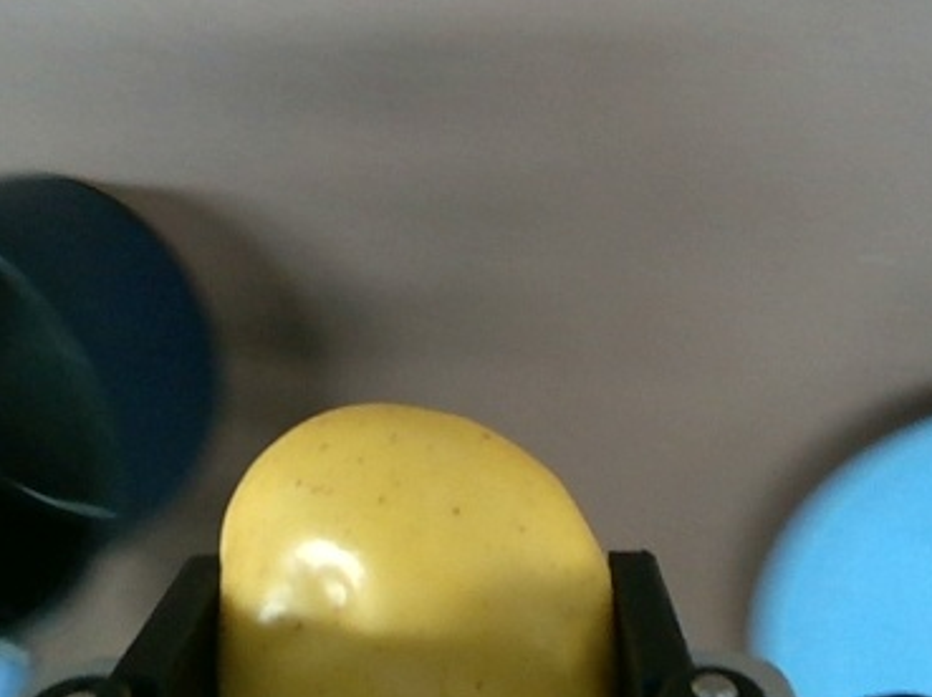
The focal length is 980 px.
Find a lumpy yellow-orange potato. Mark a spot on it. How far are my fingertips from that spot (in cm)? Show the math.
Where the fingertips would meet: pixel (421, 594), depth ≈ 16.4 cm
Lumpy yellow-orange potato: pixel (420, 627), depth ≈ 13.2 cm
Forward = object depth - fingertip depth = 13.2 - 16.4 = -3.2 cm
Right of the fingertips ≈ 0.2 cm
Down from the fingertips ≈ -0.7 cm
Total distance = √(forward² + right² + down²) = √((-3.2)² + 0.2² + (-0.7)²) = 3.3 cm
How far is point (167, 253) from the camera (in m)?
0.40
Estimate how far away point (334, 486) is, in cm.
14.2
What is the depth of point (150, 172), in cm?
39.9
